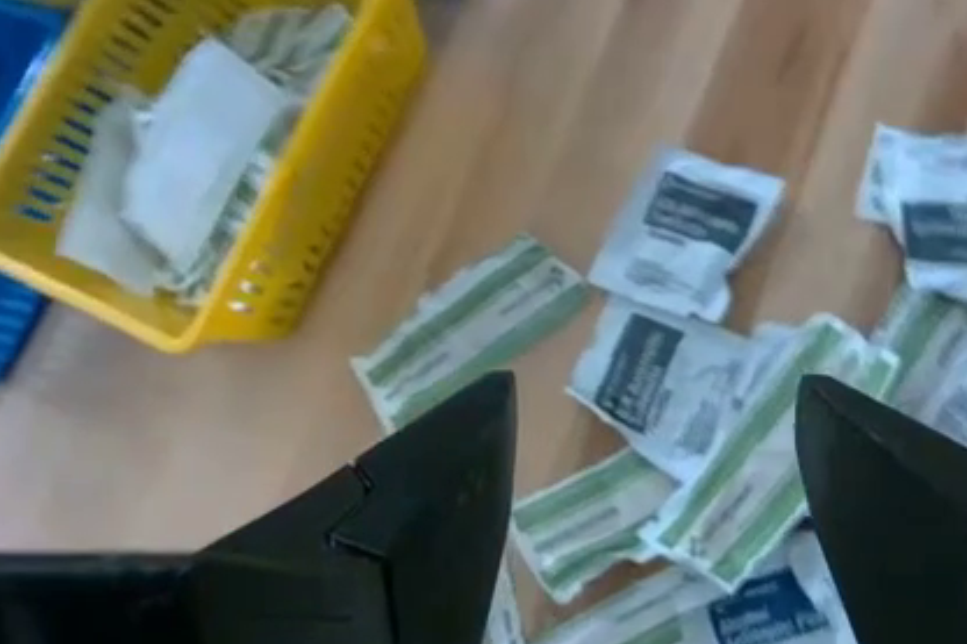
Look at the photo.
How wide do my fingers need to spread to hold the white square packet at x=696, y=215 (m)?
0.044
